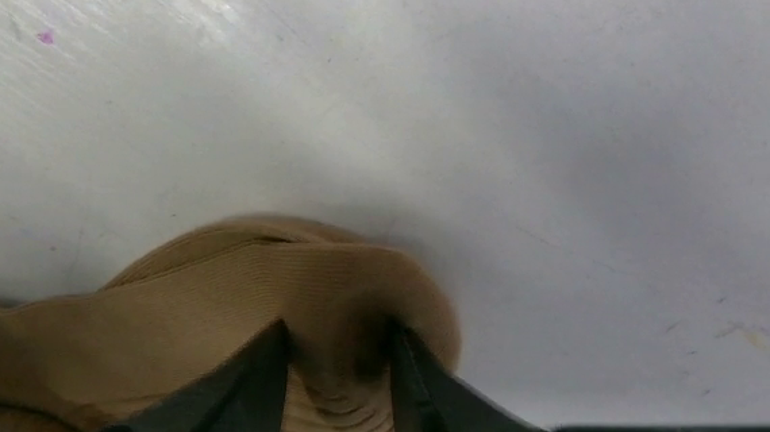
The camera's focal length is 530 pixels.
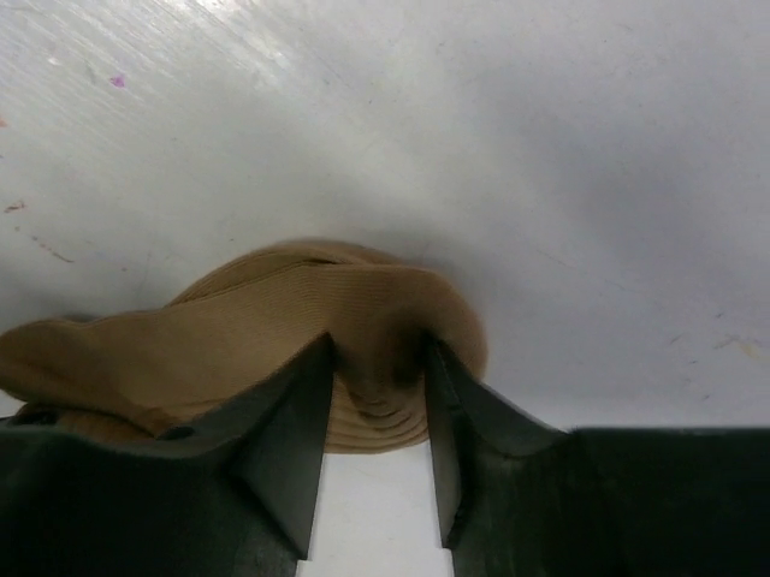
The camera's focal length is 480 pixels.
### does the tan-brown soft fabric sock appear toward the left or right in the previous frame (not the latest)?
left

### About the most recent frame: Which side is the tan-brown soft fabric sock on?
left

